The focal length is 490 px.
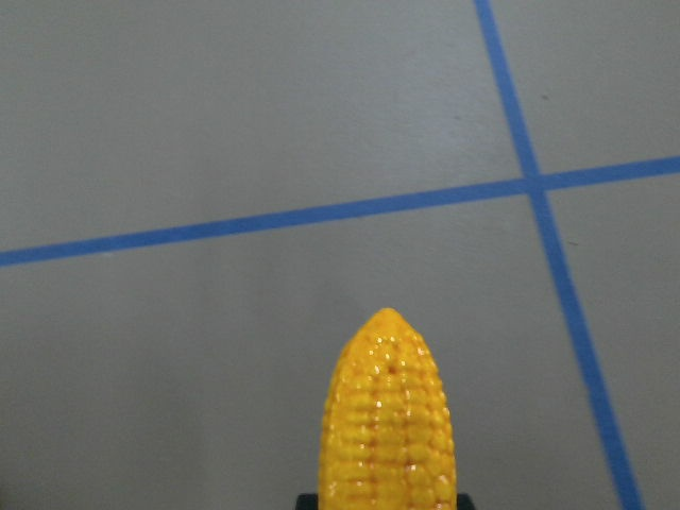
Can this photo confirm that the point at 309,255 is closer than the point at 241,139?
Yes

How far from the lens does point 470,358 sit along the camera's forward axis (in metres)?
0.244

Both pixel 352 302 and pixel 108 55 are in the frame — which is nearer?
pixel 352 302

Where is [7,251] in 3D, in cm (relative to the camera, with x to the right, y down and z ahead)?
(-20.0, -0.1, 29.5)

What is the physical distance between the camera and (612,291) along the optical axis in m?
0.247

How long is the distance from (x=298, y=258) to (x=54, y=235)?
151 millimetres

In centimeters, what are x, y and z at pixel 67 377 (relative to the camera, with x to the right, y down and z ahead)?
(-14.8, 6.7, 26.5)

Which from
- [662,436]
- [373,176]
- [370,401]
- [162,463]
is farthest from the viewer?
[373,176]

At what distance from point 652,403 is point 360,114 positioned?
217mm

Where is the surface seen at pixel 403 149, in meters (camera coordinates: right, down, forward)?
(0.037, -0.061, 0.288)

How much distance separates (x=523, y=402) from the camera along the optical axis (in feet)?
0.768

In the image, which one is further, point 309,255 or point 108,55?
point 108,55

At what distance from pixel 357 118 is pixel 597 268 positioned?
0.158 m

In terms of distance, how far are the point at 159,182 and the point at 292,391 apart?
151 mm

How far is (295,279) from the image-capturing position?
0.880 ft

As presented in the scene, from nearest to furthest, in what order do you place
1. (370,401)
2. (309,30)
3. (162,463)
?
(370,401) → (162,463) → (309,30)

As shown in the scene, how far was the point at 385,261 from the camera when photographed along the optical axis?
0.871 ft

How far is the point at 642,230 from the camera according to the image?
10.06 inches

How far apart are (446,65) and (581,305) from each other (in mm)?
164

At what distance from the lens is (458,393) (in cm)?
23.9

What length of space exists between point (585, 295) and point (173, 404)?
0.218 metres

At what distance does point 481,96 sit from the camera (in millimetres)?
294

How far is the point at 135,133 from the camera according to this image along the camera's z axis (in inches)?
12.37
